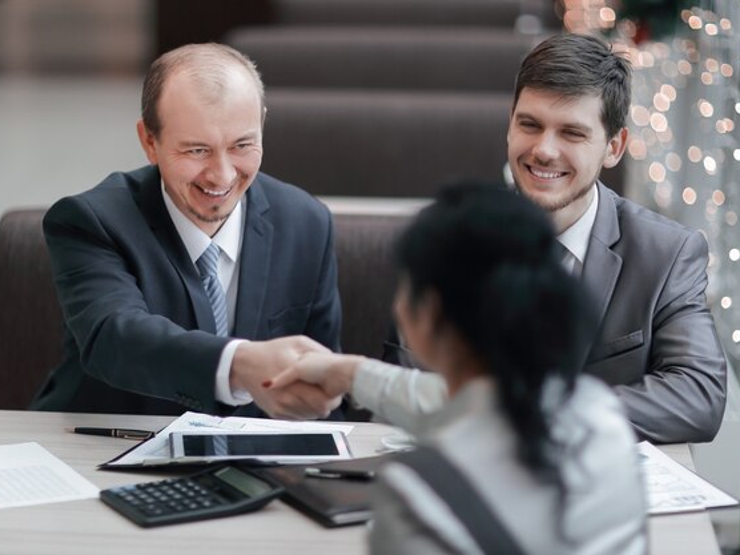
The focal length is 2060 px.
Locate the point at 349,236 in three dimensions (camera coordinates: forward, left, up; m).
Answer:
(4.65, 0.05, 0.09)

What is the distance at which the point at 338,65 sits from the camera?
892 cm

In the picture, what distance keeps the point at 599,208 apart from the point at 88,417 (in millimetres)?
996

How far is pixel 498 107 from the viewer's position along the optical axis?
711 cm

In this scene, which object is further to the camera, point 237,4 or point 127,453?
point 237,4

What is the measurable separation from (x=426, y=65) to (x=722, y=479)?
4945mm

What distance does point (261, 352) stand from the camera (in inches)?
125

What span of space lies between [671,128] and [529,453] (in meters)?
7.79

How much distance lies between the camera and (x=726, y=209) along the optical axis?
6.94m

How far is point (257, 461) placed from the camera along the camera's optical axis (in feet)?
10.4

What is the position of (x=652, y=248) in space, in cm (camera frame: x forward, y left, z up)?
(369, -51, 5)

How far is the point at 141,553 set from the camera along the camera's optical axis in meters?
2.71

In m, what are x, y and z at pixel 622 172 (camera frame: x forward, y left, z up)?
(6.19, -0.76, 0.32)

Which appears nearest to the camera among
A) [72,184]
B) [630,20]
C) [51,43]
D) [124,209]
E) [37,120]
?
[124,209]

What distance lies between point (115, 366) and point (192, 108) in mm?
520

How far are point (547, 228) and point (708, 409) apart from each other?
155cm

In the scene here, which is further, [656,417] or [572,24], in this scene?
[572,24]

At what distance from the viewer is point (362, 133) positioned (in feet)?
23.6

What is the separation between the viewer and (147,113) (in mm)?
3821

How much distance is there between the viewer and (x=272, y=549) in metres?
2.75

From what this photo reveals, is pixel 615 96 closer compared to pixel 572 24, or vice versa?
pixel 615 96

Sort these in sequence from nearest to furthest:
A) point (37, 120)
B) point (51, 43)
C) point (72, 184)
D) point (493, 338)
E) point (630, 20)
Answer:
point (493, 338)
point (630, 20)
point (72, 184)
point (37, 120)
point (51, 43)

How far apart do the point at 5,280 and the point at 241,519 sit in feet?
6.08
